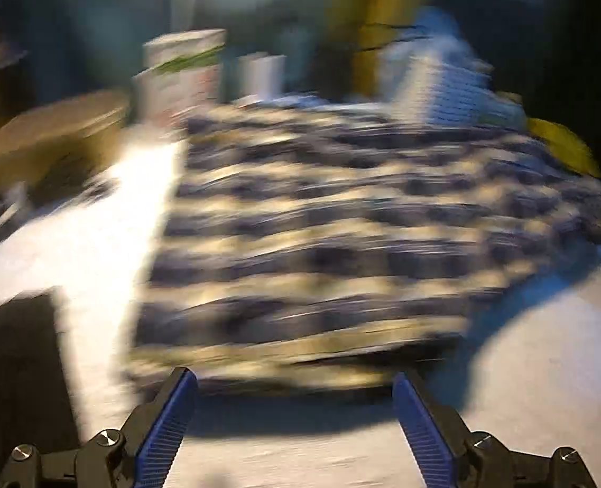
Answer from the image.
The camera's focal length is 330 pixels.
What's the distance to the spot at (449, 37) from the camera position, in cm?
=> roughly 40.5 cm
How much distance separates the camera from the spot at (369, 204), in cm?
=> roughly 26.0 cm
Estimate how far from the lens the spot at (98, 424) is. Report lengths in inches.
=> roughly 5.0 in
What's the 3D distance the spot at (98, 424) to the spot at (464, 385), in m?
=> roughly 0.214 m
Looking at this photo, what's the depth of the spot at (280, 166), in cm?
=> roughly 29.8 cm
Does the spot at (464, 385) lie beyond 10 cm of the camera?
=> yes
